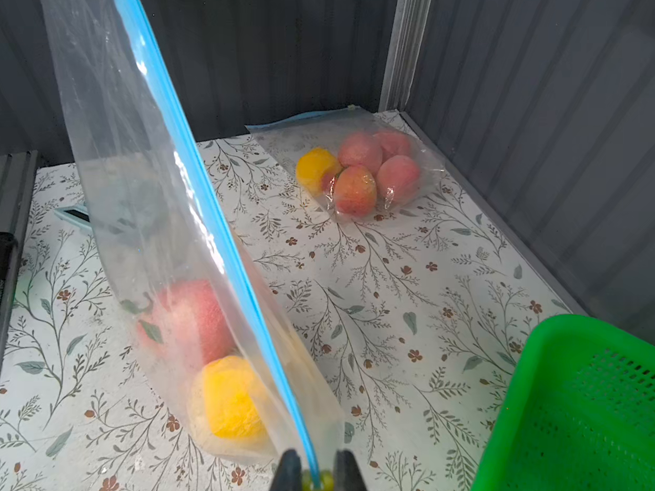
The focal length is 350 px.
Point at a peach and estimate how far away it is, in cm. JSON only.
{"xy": [355, 183], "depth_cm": 53.0}
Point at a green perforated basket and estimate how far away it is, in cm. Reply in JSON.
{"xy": [647, 481], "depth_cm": 36.1}
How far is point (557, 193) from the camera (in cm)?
50.2
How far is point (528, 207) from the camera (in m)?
0.551
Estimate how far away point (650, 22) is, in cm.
36.6
